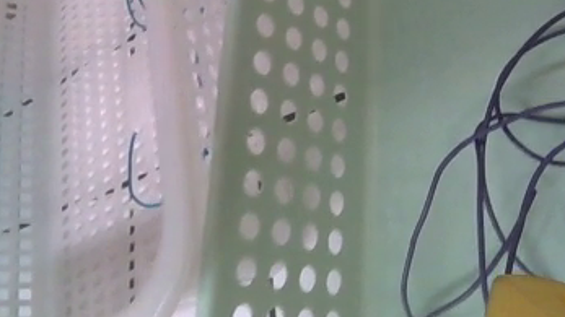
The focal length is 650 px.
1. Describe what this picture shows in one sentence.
A pale green basket with oval holes sits next to a white perforated one, with a tangled dark cord and part of a yellow object on the right.
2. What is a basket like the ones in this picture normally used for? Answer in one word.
Storage
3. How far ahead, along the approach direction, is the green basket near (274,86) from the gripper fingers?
0.143 m.
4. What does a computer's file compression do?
It makes files smaller so they take up less storage space.
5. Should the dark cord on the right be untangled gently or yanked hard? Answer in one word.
Gently
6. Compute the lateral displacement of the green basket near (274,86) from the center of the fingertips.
0.016 m to the right.
